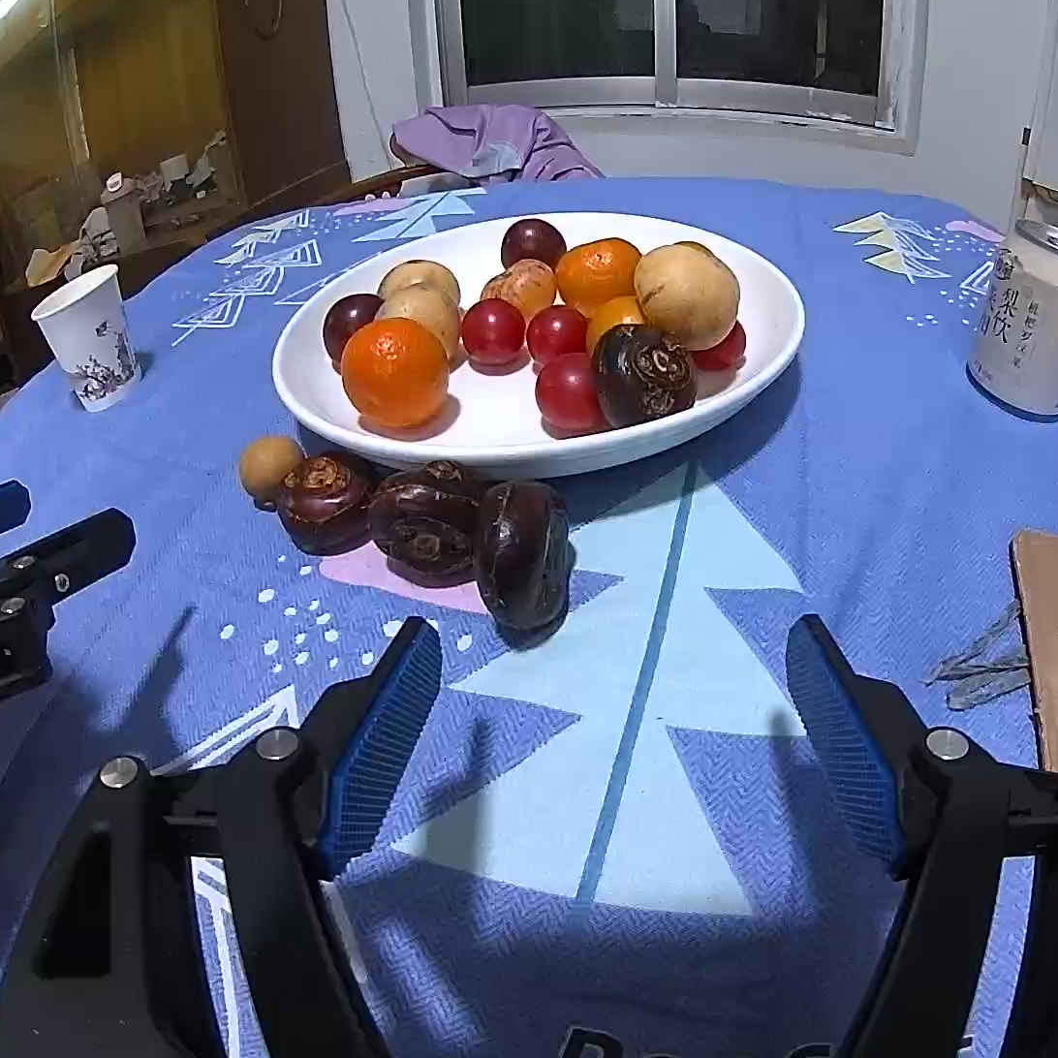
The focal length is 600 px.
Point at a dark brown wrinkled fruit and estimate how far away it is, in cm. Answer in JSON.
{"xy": [523, 520], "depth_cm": 15.6}
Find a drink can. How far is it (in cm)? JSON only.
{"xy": [1045, 306], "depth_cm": 21.8}
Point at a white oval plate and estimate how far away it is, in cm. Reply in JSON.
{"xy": [491, 428], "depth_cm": 24.1}
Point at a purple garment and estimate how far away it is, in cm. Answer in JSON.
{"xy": [480, 140], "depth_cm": 99.4}
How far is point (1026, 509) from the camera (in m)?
0.205
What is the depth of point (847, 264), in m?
0.391
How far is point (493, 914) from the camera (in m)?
0.111
